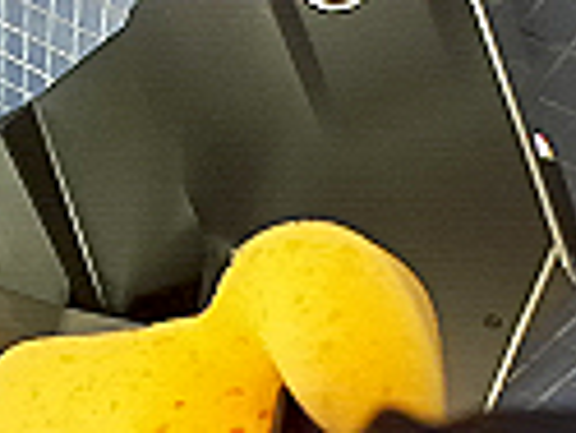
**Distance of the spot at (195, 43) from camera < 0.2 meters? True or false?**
False.

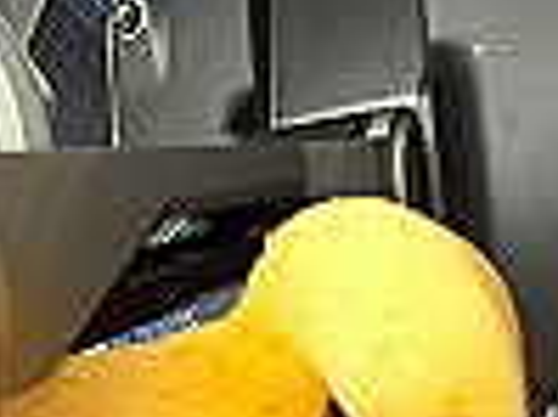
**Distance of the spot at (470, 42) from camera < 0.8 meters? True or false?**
True.

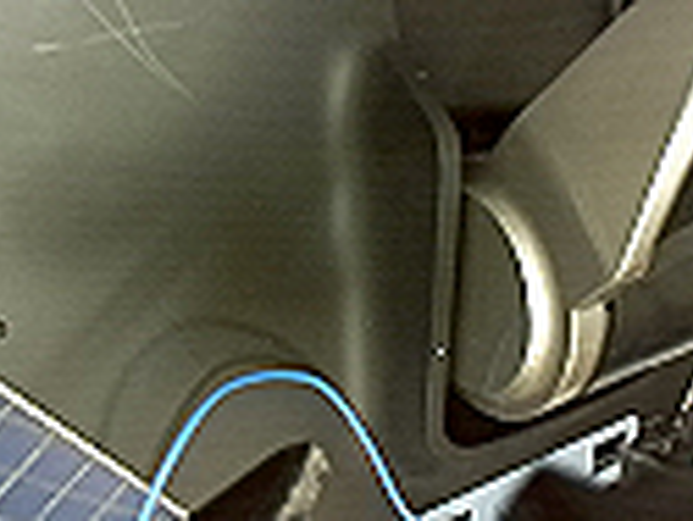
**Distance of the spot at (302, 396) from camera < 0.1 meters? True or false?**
False.

